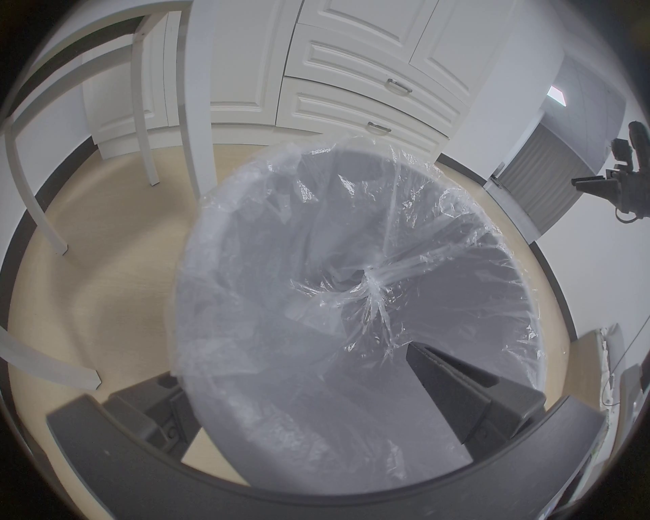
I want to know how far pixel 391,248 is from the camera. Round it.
7 inches

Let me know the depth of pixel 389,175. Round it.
5 inches

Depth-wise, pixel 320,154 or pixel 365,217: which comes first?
pixel 320,154

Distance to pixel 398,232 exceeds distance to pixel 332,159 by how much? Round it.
2 inches

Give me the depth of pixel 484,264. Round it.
5 inches

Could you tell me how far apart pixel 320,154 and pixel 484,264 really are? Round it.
7 inches

